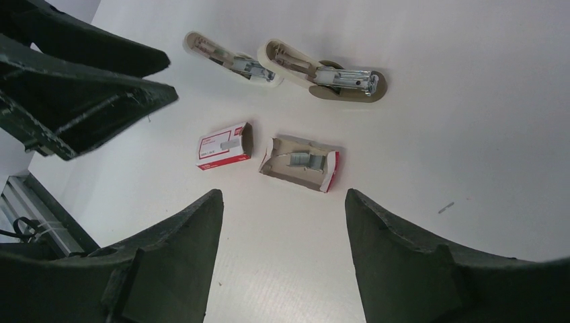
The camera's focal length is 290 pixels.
Tell me how far the end effector's fingertips are from the red-and-white box sleeve at (224, 146). Report lengths in mm.
Measured from the fingertips, the red-and-white box sleeve at (224, 146) is 171 mm away.
Along the gripper's axis, how far is the torn-open cardboard tray at (334, 171) ahead of the jaws in mm?
Only counting the approach direction, the torn-open cardboard tray at (334, 171) is forward of the fingertip plane by 66 mm.
Robot, how far are your fingertips from the stapler at (326, 73) in mm?
The stapler at (326, 73) lies roughly 149 mm from the fingertips.
The staples at (314, 161) are on the left or the right of the end effector?
For alignment with the staples at (314, 161), the direction of travel is right.
If we only count the gripper's forward direction, how far is the staples at (314, 161) from the fingertips in mm?
The remaining forward travel before the fingers are even with the staples at (314, 161) is 85 mm.
How far do I need to slide sideways to line up with the torn-open cardboard tray at (334, 171) in mm?
With respect to the gripper tips, the lateral displacement of the torn-open cardboard tray at (334, 171) is 42 mm to the right.
